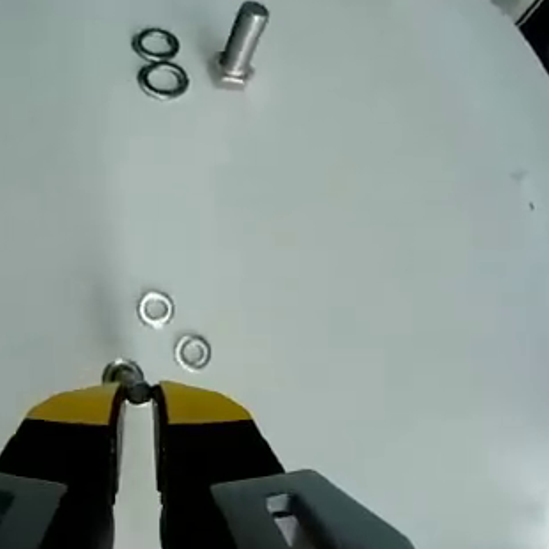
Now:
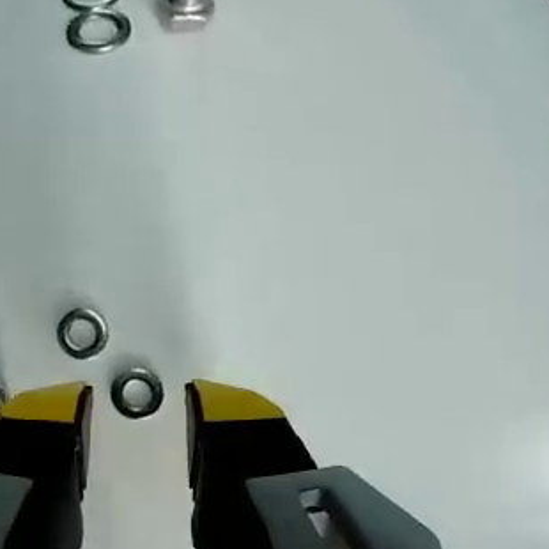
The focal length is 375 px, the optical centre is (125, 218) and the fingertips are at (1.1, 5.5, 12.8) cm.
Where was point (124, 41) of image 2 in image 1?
[183, 92]
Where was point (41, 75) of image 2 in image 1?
[113, 110]
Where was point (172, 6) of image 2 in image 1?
[222, 68]
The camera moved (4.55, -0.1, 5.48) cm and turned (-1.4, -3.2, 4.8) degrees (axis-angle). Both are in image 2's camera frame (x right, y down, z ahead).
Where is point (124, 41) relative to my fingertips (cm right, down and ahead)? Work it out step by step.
Match in image 1: (183, 92)
Lens distortion: large, but it has little effect on this depth
Without the rotation = (183, 92) rotated by (1.4, 3.2, -4.8) degrees = (194, 75)
Parallax in x = 194 - 124 = 70 px
Pixels from centre = 194 - 125 = 69 px
Depth = (focal length * move right - pixels from centre * move ahead) / parallax = (375 * 4.55 - 69 * 5.48) / 70 = (1706.25 - 378.12) / 70 = 1328.13 / 70 = 19.0 cm
Right of the camera: about 0.0 cm
Down from the camera: about -9.8 cm
Offset = (right, down, depth) - fingertips = (0.0, -9.8, 19.0) - (1.1, 5.5, 12.8) = (-1.1, -15.3, 6.2) cm
Between the fingers? no
